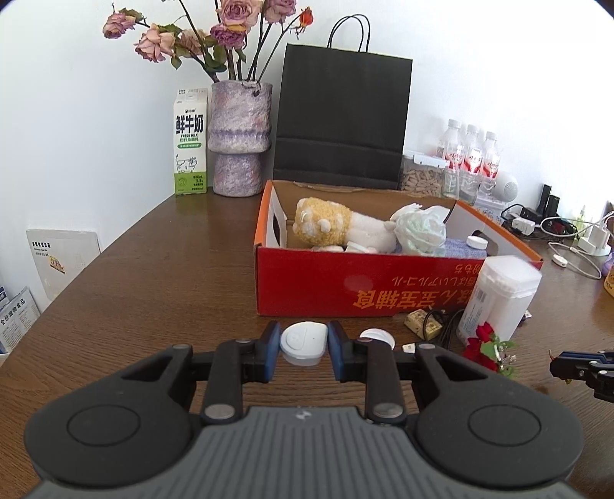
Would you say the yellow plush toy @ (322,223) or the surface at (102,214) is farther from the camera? The surface at (102,214) is the farther one.
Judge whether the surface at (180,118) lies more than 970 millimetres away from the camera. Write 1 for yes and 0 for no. 0
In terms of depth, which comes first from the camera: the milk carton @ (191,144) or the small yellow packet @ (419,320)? That's the small yellow packet.
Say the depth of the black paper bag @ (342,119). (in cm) The camera is 51.1 centimetres from the black paper bag @ (342,119).
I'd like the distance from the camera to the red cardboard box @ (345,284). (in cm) I'd say 24.3 centimetres.
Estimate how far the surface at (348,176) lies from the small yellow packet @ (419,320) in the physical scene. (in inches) That's roughly 15.0 inches.
